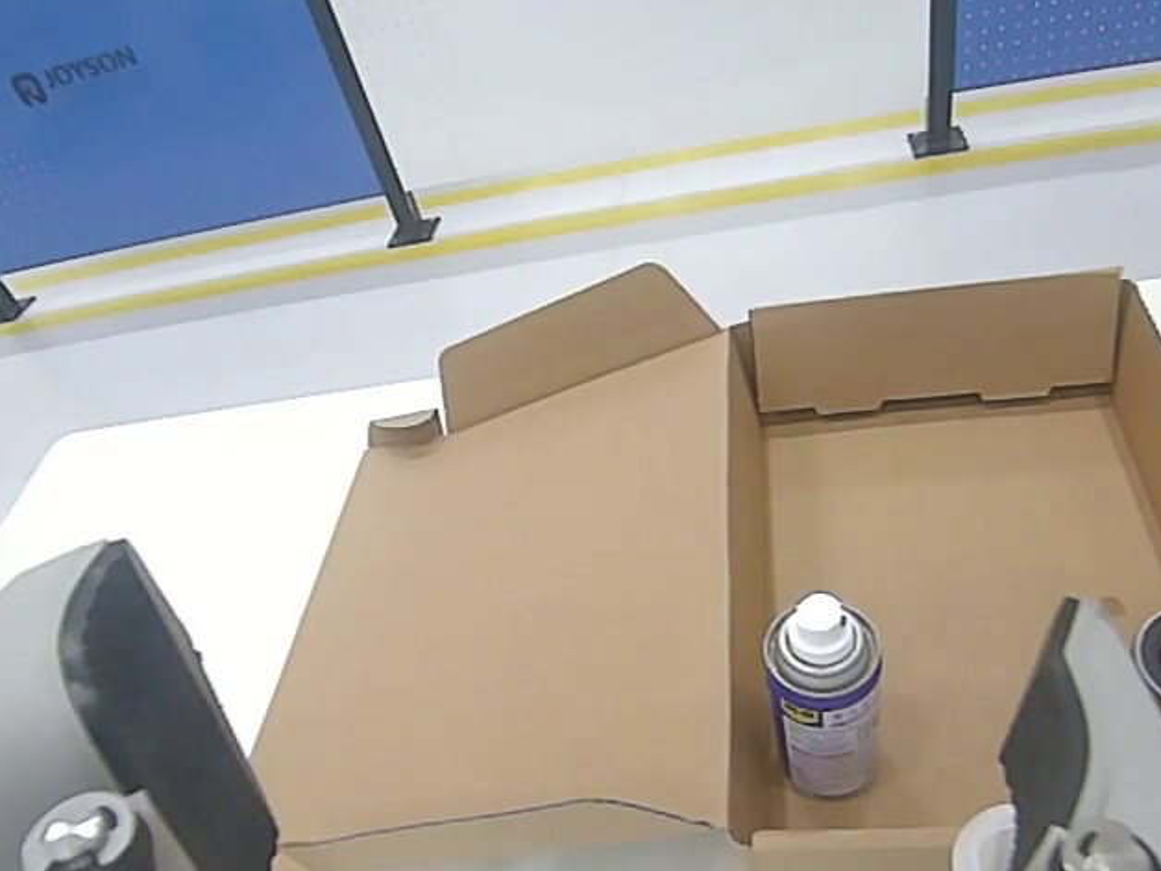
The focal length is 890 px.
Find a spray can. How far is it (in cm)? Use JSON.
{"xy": [821, 655], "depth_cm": 32.2}
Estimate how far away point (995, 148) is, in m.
2.170
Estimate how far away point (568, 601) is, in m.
0.442
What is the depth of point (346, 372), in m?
2.110
